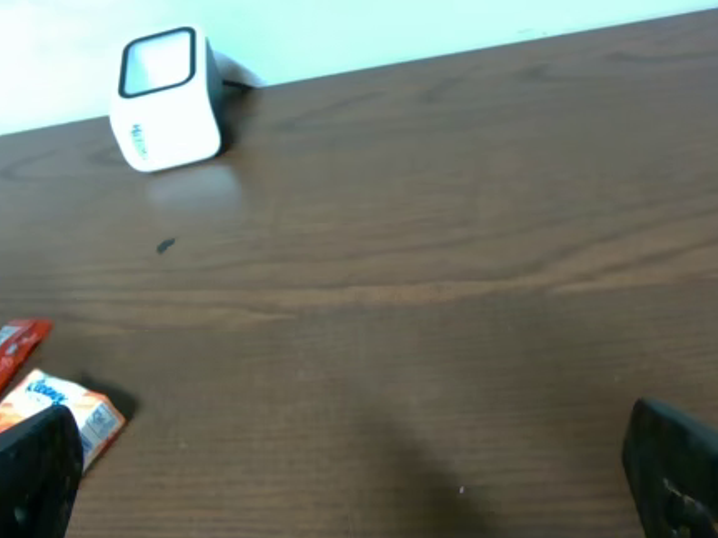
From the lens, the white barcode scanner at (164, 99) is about 44 centimetres away.
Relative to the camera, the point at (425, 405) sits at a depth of 25 centimetres.
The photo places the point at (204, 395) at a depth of 28 centimetres.
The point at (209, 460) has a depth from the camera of 25 centimetres.
